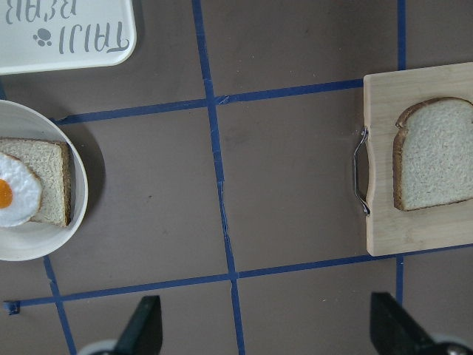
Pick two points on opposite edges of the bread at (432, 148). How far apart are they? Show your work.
True span ≈ 13.4 cm
Edge pixels: (432, 99), (432, 205)
Span in the image = 205 − 99 = 106 px
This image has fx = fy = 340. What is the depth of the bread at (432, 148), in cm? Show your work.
Distance = focal length × true span ÷ span in the image = 340 × 13.4 ÷ 106 = 43.0 cm
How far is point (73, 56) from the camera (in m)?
0.40
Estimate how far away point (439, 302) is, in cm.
50.6
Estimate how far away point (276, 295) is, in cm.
48.9
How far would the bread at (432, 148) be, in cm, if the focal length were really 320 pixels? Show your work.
Distance = focal length × true span ÷ span in the image = 320 × 13.4 ÷ 106 = 40.5 cm
